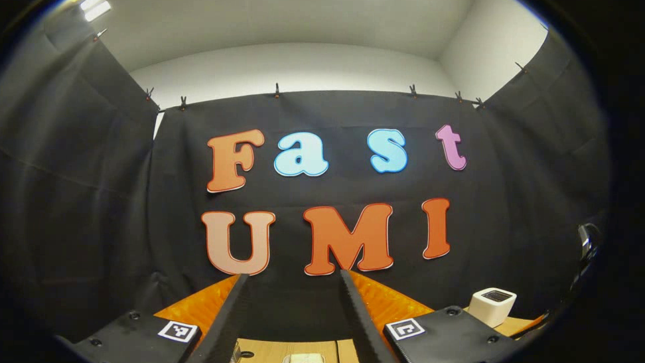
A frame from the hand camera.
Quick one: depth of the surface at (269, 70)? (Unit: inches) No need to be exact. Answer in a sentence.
I'd say 76 inches.

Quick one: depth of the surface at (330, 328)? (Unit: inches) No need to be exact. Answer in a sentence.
I'd say 24 inches.

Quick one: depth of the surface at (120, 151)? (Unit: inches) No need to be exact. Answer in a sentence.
I'd say 20 inches.

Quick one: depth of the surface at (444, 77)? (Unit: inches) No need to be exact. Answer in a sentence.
I'd say 85 inches.

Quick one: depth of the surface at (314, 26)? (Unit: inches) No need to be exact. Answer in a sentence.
I'd say 70 inches.

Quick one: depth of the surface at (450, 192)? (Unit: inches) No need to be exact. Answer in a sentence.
I'd say 32 inches.

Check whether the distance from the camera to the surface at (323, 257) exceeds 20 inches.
Yes

